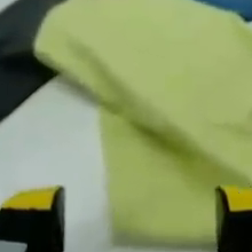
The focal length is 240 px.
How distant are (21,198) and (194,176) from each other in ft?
0.415

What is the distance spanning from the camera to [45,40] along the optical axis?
0.224m

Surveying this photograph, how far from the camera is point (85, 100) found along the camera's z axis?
0.212 meters

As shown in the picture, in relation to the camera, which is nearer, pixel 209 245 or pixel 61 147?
pixel 209 245

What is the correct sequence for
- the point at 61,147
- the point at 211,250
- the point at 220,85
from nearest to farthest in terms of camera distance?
the point at 211,250, the point at 61,147, the point at 220,85

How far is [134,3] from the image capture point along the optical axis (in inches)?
12.58

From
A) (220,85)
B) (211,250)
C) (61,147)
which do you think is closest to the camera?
(211,250)

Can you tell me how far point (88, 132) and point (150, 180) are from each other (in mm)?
62

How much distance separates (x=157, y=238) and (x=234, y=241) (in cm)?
8.7

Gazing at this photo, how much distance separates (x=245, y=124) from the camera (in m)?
0.219

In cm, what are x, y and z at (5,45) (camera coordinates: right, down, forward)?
(-13.2, -8.2, 22.9)

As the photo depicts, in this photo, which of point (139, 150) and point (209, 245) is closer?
point (209, 245)

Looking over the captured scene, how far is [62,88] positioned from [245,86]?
0.197 metres

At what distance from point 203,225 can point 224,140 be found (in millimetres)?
82

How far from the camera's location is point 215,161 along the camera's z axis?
17.0 cm

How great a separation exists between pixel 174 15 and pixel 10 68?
233 millimetres

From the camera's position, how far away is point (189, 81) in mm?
241

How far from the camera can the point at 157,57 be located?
0.253 m

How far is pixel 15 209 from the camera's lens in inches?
3.48

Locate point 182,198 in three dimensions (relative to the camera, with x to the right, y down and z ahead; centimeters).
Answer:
(4.0, 5.4, 16.8)

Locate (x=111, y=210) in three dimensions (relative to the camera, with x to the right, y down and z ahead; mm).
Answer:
(-10, 57, 157)

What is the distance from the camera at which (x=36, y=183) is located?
0.163 m

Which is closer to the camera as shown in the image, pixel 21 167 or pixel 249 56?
pixel 21 167
